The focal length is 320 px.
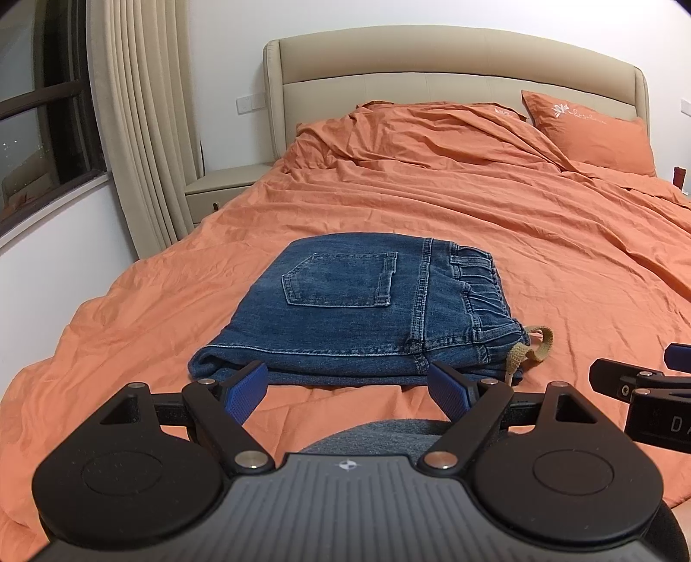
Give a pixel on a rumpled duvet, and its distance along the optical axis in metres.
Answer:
(423,130), 0.977 metres

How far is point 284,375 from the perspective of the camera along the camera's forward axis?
301 mm

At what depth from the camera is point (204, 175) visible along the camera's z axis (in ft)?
5.21

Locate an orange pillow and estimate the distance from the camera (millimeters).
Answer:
(592, 130), 916 millimeters

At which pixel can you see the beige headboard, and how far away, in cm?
(454, 56), 109.1 cm

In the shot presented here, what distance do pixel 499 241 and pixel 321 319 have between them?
37.3 cm

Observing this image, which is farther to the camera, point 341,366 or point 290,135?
point 290,135

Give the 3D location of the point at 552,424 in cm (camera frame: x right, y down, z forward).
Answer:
(5.3, 3.5, 6.5)

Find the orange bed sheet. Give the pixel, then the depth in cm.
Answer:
(497, 225), 56.0 cm

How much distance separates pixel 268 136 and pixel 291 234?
1202mm

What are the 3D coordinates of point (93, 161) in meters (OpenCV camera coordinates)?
(-1.141, -0.566, 1.045)

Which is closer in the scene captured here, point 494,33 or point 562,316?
point 562,316

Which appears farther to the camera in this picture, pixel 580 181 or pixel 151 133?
pixel 151 133

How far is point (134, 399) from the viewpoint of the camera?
0.259 feet

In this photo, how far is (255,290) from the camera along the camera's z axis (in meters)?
0.39

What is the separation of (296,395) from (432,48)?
57.14 inches

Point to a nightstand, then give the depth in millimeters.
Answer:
(220, 190), 1346 millimeters

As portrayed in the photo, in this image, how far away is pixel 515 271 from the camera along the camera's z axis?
0.45m

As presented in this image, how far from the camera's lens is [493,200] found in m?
0.66

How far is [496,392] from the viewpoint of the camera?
0.09 meters

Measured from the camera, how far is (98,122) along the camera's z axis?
3.169 feet

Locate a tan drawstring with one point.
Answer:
(532,353)

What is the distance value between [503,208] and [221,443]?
2.381 feet
